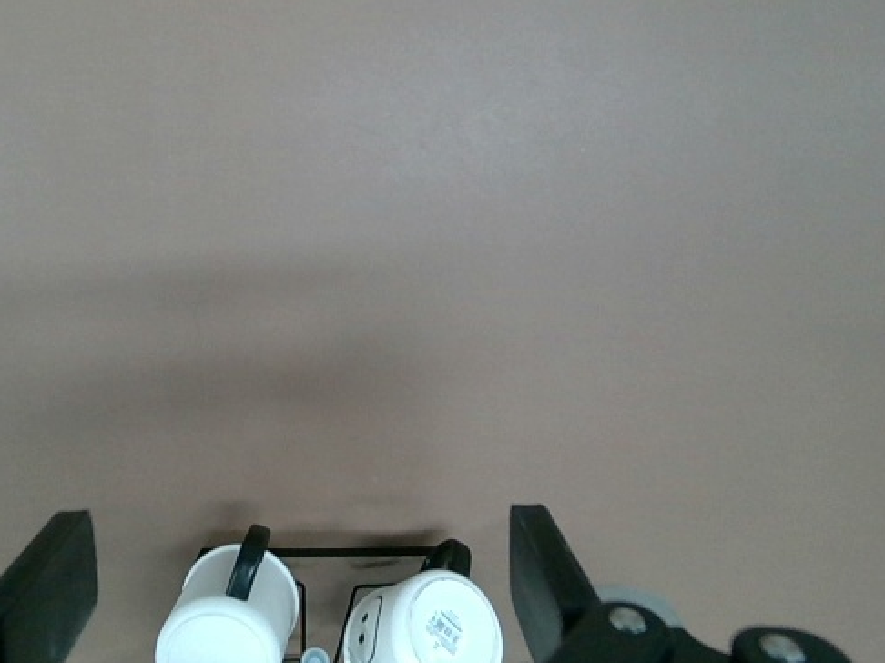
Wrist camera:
Measure the gap from the fingertips to the cup near (223, 642).
1: 64.2 centimeters
2: 37.2 centimeters
2

